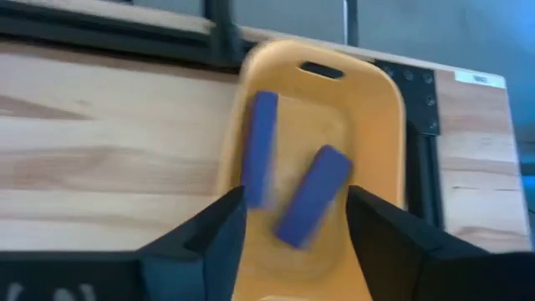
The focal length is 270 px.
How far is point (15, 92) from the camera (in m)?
0.179
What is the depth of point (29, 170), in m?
0.172
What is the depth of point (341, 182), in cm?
21.0
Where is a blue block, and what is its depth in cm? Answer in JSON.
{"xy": [326, 176], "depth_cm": 20.6}
